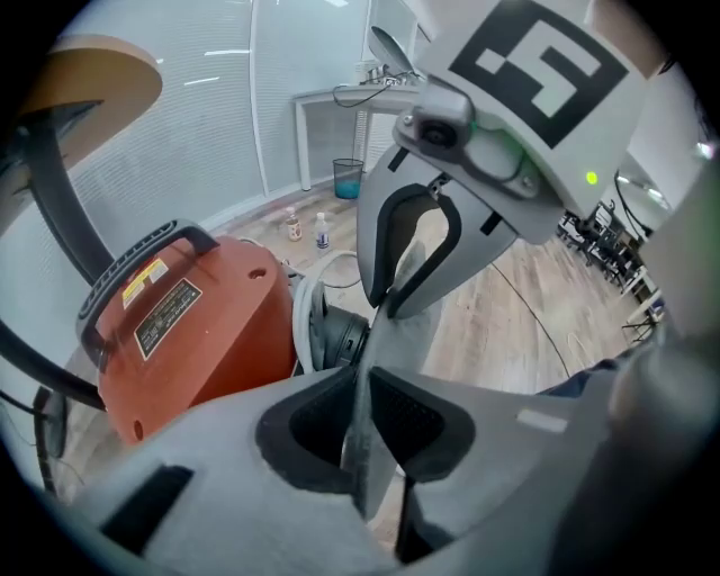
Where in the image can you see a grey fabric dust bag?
(368, 450)

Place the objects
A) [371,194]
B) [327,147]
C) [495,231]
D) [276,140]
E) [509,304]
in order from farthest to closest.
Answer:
[327,147] > [276,140] > [509,304] > [371,194] > [495,231]

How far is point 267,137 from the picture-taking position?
849 mm

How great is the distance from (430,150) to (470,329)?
2.242 feet

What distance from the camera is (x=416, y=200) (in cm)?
10.5

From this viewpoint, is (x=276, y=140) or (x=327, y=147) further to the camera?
(x=327, y=147)

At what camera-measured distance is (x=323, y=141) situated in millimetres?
1224

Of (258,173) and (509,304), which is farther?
(258,173)

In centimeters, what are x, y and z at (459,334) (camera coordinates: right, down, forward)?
(36.8, 19.2, 56.0)

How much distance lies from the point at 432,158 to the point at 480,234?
0.168 ft

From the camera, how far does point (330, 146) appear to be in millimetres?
1317

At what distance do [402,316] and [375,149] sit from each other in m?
2.339

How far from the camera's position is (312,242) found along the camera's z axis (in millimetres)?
846

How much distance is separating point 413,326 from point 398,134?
14.9 centimetres

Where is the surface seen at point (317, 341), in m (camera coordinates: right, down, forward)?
(-0.030, 0.042, 0.117)

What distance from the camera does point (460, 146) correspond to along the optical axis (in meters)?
0.065

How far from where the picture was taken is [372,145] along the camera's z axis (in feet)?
5.515

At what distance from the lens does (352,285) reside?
67.8 cm
